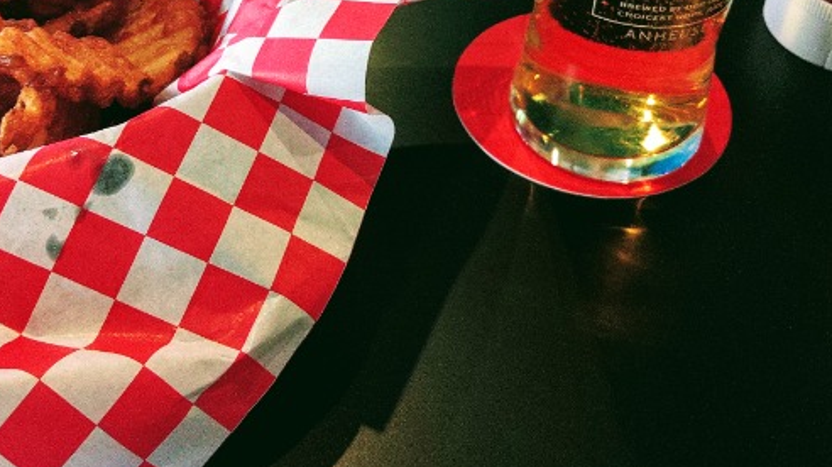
Longest side of the red coaster — how long in cm?
Answer:
Around 9.4 cm long.
distance camera the red coaster
I need it in cm.
Answer:
About 52.4 cm from the camera.
